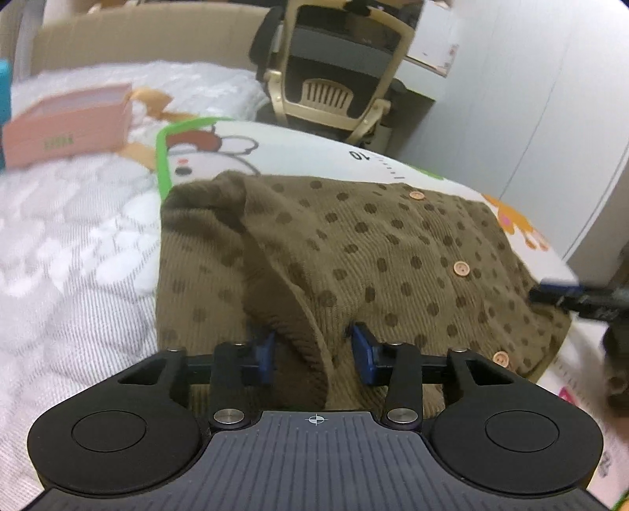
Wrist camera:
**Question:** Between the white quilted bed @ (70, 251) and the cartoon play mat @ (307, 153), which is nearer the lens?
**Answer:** the white quilted bed

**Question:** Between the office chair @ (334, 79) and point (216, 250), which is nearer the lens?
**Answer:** point (216, 250)

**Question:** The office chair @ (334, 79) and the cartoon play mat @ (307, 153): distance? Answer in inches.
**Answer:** 32.1 inches

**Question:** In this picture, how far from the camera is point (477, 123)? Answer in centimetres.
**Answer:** 108.1 centimetres

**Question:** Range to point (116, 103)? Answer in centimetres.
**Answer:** 26.2 centimetres

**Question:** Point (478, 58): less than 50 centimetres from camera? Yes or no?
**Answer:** no

